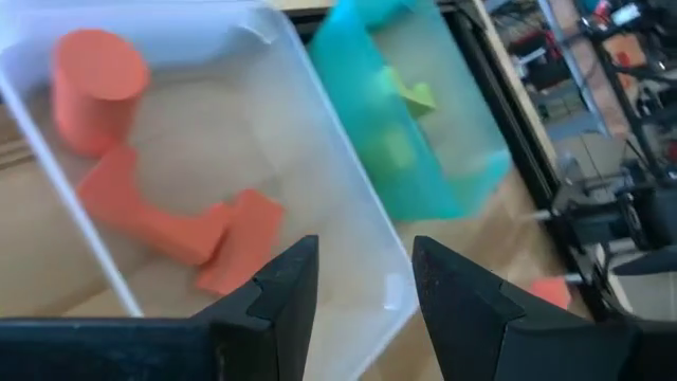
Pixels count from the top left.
Operator: Break down the path from the hand to the cylinder seen at 101,74 into its three gripper-frame parts.
Robot: Seen from the gripper's frame, the fingertips reach the cylinder seen at 101,74 by moving 98 mm to the left, 54 mm up and 34 mm forward.
